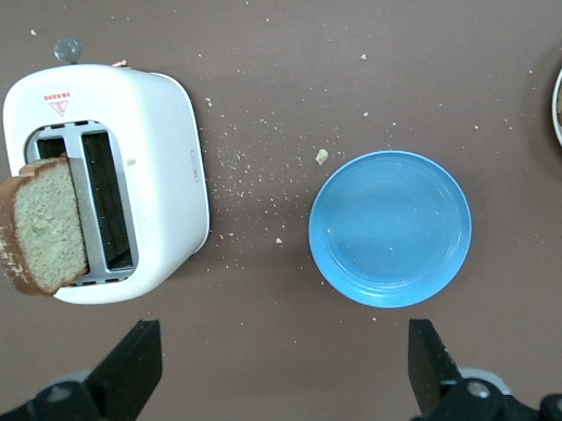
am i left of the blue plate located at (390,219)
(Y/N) Y
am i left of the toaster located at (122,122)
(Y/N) N
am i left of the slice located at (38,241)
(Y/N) N
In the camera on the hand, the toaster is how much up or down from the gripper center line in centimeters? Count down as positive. -8.6
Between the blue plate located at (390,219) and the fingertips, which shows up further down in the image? the fingertips
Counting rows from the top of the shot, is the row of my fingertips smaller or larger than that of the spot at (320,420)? smaller
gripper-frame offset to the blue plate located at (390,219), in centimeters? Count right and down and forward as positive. [10.7, 3.3, 36.6]
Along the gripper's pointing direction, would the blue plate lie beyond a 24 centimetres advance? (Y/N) Y
